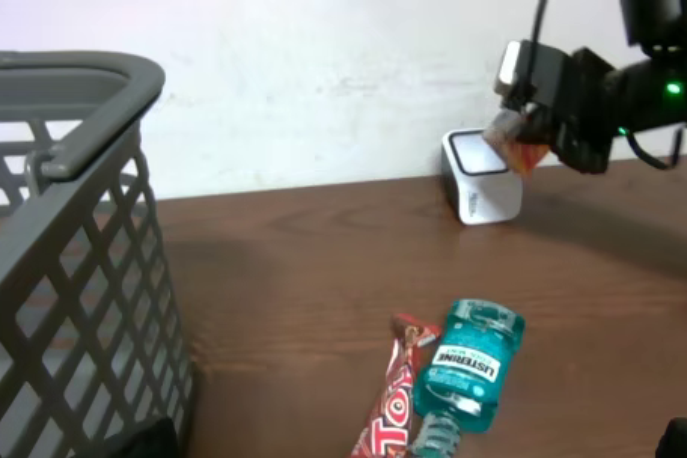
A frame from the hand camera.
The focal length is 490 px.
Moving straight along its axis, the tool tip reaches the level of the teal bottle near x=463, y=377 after 258 mm.
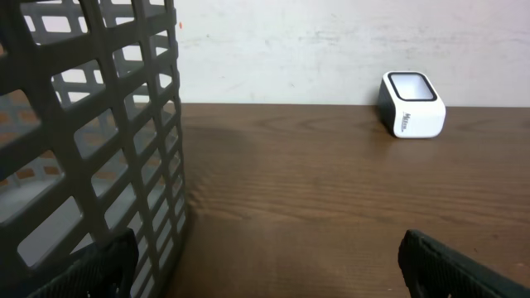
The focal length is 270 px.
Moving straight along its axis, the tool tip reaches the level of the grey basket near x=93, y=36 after 51 mm.
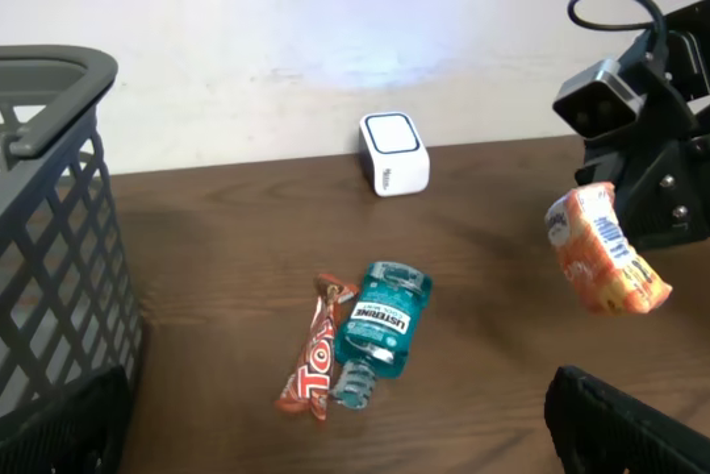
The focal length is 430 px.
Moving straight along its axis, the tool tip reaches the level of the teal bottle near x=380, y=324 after 266 mm.
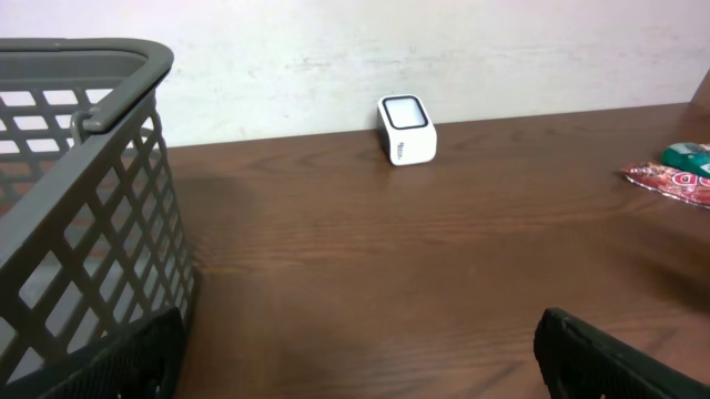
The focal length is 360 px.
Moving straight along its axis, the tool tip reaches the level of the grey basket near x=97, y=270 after 97 mm.
